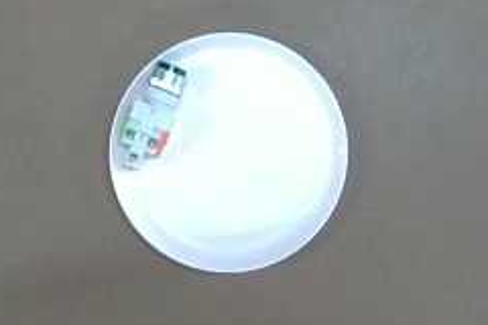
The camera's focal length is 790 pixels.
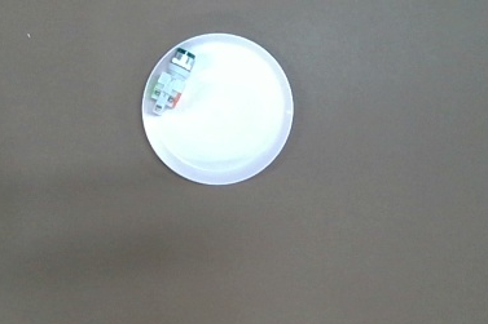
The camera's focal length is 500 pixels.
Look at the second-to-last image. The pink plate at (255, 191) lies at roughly sixty-two centimetres from the camera.
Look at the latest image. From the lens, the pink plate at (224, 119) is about sixty-three centimetres away.
